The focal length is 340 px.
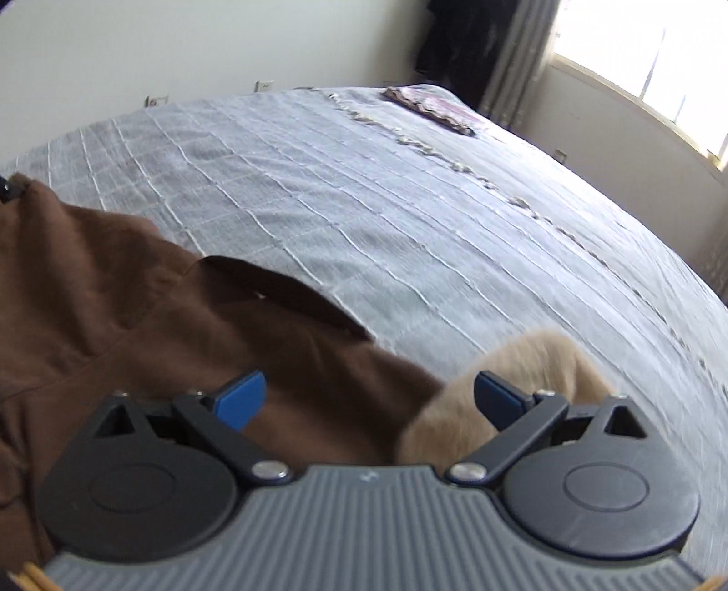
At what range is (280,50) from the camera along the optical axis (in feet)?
3.819

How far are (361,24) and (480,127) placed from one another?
102.4 centimetres

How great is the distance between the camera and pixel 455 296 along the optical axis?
0.313m

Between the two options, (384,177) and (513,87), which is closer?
(384,177)

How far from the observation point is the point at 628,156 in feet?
4.734

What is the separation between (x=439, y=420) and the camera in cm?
17.3

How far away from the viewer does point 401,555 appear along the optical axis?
3.8cm

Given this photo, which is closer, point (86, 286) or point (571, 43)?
point (86, 286)

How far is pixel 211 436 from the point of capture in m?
0.067

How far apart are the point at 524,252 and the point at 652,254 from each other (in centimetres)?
63.0

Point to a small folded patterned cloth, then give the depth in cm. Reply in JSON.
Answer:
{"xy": [432, 108], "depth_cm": 87.1}

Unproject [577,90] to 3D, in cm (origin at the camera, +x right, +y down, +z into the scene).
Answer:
(125.5, -123.2, 146.1)

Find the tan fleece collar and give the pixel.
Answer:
(515, 376)

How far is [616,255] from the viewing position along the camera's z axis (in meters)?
0.556

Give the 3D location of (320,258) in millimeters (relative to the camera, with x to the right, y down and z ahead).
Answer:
(-43, -34, 300)

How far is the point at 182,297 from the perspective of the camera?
21.0 cm

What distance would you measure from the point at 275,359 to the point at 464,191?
43.2 centimetres

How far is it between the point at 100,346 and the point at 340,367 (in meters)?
0.165

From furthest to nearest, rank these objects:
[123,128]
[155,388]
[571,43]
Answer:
[571,43] > [123,128] > [155,388]
